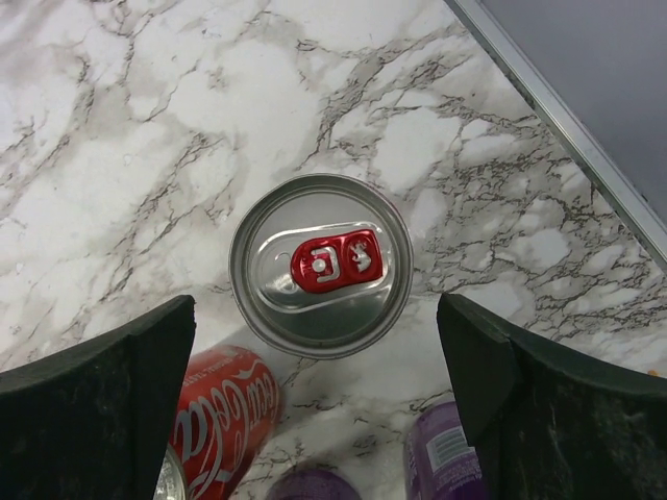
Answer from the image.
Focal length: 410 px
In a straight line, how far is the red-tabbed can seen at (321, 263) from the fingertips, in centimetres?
4.1

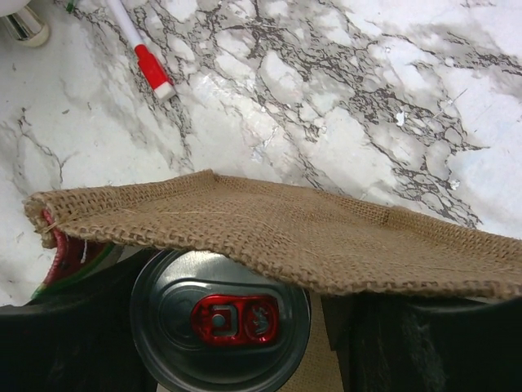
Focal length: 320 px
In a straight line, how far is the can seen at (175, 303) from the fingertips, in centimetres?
5.8

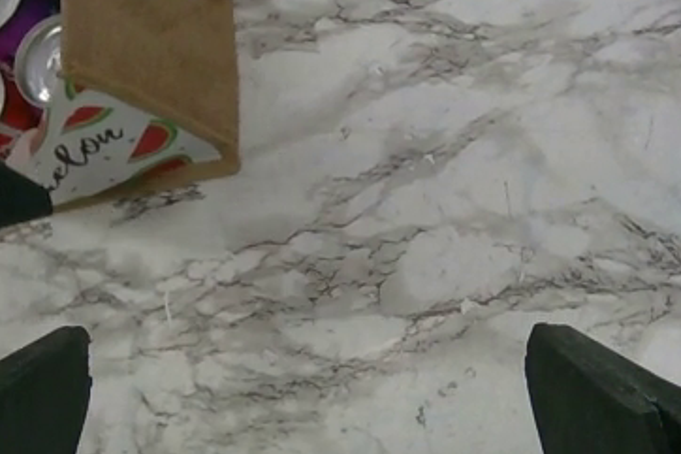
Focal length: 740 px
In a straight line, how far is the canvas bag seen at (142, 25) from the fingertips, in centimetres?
28.3

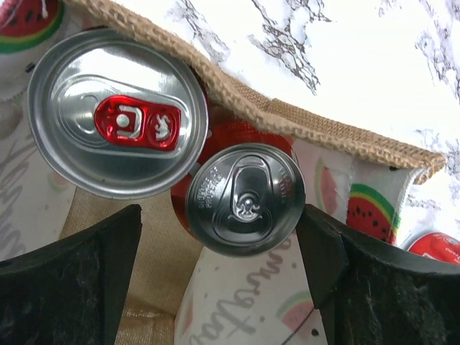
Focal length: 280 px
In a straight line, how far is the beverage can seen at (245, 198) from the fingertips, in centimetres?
3.3

